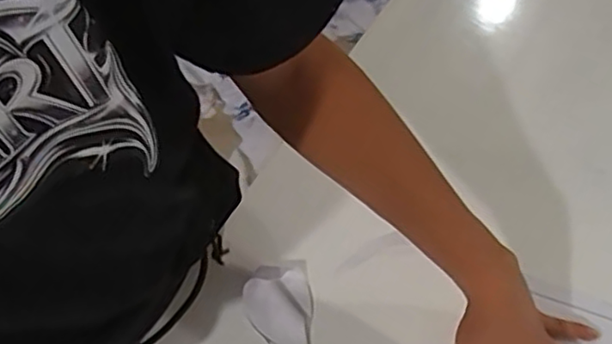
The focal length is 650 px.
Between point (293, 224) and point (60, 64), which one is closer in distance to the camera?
point (60, 64)

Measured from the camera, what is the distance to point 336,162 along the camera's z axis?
0.482 meters

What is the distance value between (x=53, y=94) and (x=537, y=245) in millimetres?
485

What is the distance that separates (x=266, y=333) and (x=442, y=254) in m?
0.186

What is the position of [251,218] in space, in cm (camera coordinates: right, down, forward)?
(-5.2, 4.5, 62.7)

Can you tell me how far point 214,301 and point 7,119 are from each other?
14.42 inches

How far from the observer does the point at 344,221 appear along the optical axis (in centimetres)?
60.4

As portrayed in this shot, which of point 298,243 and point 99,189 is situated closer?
point 99,189

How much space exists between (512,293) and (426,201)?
0.099 m

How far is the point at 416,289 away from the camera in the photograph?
22.78 inches

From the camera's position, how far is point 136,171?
1.028ft

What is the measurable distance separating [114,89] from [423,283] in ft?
1.240

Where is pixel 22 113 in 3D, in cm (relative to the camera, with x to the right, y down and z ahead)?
(-10.8, -2.2, 25.2)

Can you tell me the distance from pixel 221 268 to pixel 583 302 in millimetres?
334

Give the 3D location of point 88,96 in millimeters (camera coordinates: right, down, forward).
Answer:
(-88, -31, 269)

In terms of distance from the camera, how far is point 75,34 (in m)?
0.251

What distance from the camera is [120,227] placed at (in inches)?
13.34

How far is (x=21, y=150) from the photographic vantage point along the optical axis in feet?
0.847

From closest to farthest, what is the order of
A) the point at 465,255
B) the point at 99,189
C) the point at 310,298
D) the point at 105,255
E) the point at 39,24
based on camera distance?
the point at 39,24
the point at 99,189
the point at 105,255
the point at 465,255
the point at 310,298

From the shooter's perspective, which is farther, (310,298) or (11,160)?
(310,298)

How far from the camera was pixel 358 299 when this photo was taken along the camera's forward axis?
1.942 ft

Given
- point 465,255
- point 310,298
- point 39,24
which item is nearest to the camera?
point 39,24

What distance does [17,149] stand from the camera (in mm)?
257
